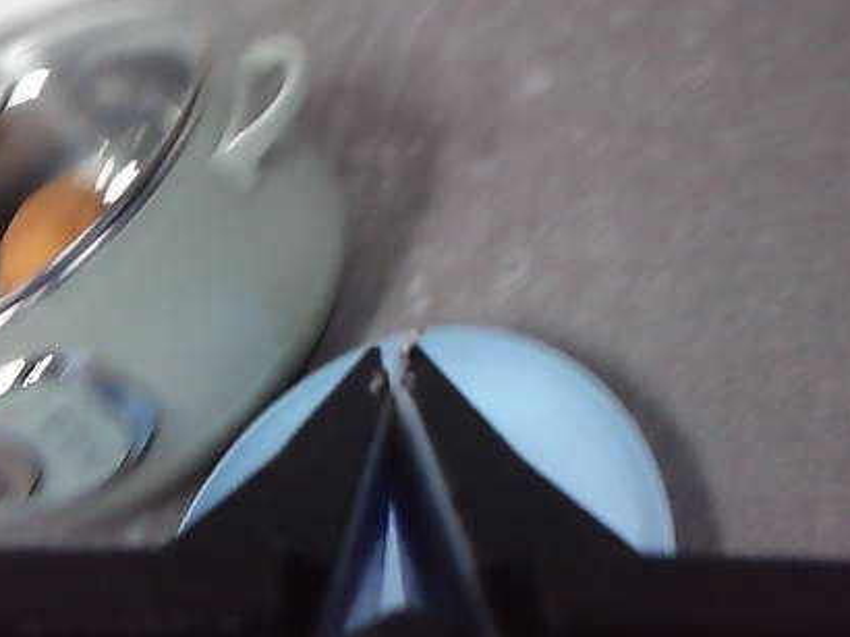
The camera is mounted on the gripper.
> Between the potato at (48, 227) and the image centre, which has the larger pixel x-coordinate, the centre or the object?
the centre
> Would the potato at (48, 227) survive a crop that discards everything to the right of the gripper?
yes
> Which direction of camera yaw, right or left, would take the plate at (575, 422) farther from the middle of the image?
left
